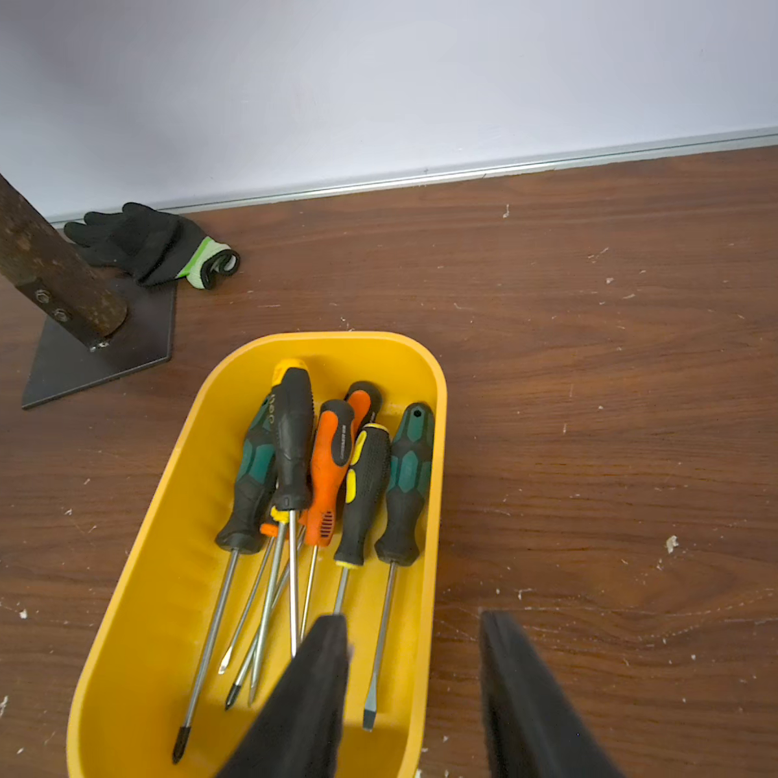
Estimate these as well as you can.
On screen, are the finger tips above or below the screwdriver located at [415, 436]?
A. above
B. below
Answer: B
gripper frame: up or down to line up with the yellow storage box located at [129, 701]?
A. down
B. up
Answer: A
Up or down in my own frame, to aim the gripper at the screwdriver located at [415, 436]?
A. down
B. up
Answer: A
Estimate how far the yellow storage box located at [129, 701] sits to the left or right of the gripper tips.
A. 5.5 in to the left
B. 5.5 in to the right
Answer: A
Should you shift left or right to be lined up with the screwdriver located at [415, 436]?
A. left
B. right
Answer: B
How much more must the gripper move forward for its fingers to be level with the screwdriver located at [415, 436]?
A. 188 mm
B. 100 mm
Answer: A
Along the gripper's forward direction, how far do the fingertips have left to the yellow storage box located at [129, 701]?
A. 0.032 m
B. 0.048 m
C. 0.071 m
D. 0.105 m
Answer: C
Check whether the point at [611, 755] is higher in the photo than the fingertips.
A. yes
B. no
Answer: B
